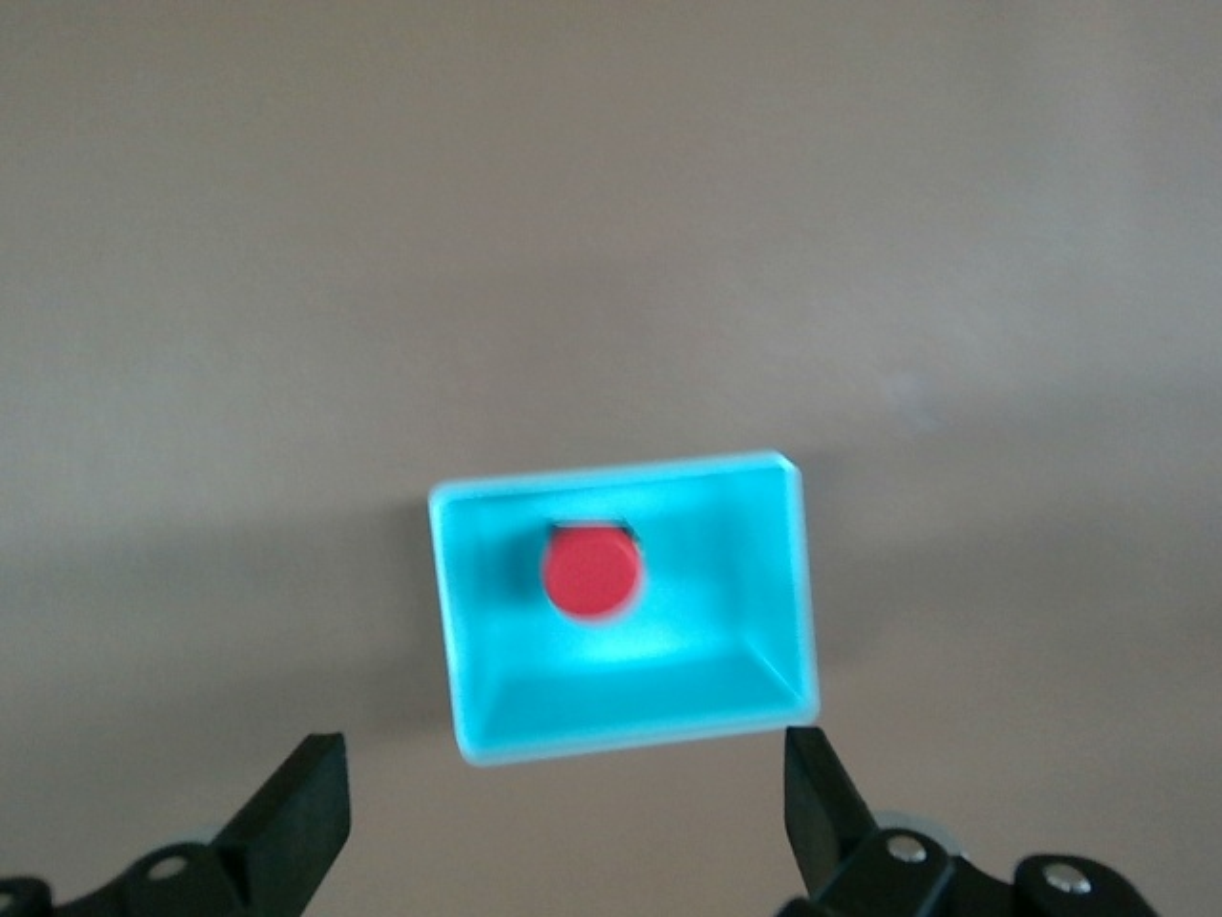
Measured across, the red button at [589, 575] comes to 3.8 cm.
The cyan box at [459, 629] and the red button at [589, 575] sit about 5.9 cm from each other.
